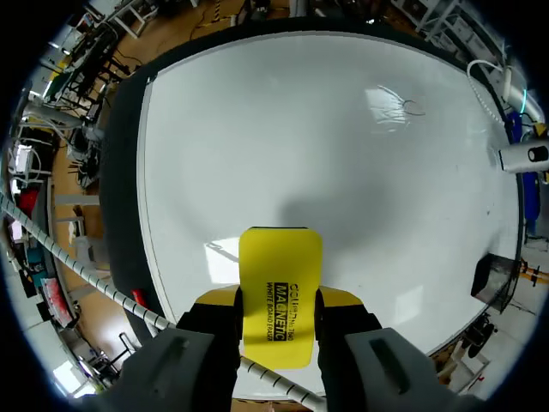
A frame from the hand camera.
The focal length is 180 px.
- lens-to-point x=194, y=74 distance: 18.3 centimeters.
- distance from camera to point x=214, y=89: 18.1 centimeters.
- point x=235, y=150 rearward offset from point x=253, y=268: 8.5 centimeters.
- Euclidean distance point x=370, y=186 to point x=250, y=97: 16.6 centimeters.
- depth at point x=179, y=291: 18.6 centimeters.
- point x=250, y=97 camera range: 17.8 centimeters.
